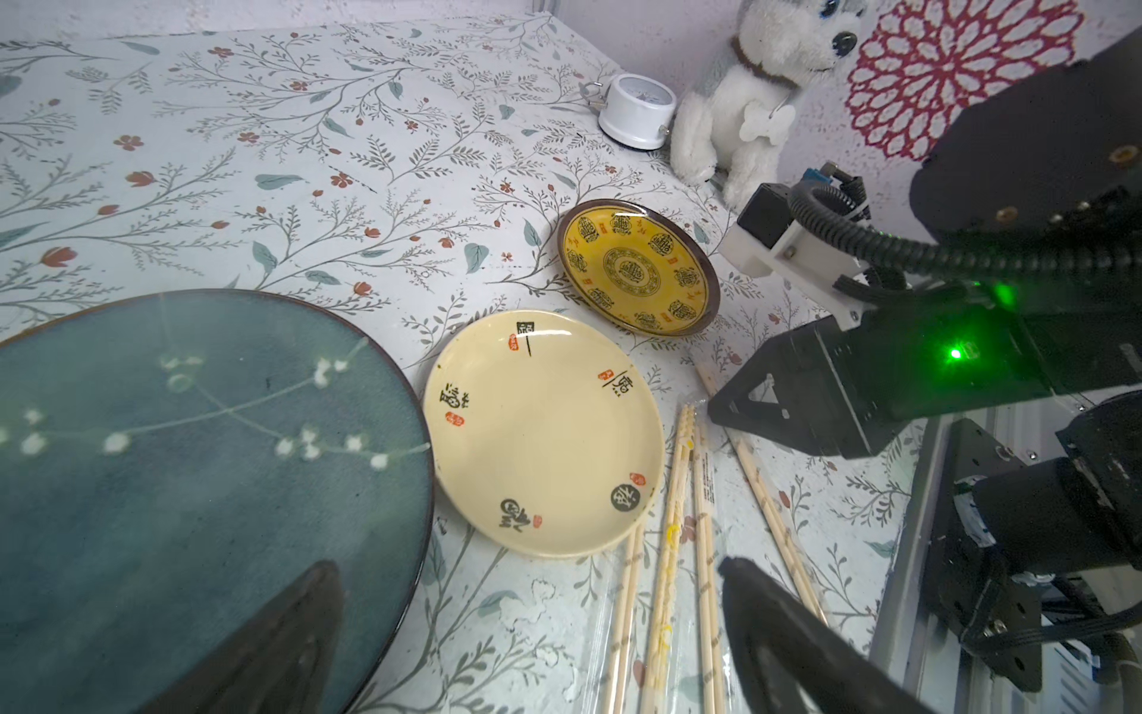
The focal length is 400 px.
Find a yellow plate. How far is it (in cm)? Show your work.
Position in the image: (541, 410)
Endpoints: (522, 310), (569, 556)
Span in the image = sqrt((569 - 522)**2 + (556 - 310)**2) = 250 px
Physical span ~ 14.6 cm
Distance = focal length * physical span / span in the image = 400 * 14.6 / 250 = 23.4 cm
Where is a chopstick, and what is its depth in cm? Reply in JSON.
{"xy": [791, 551], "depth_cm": 24.6}
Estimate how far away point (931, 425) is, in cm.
35.1
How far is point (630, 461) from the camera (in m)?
0.25
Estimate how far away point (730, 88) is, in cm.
40.7
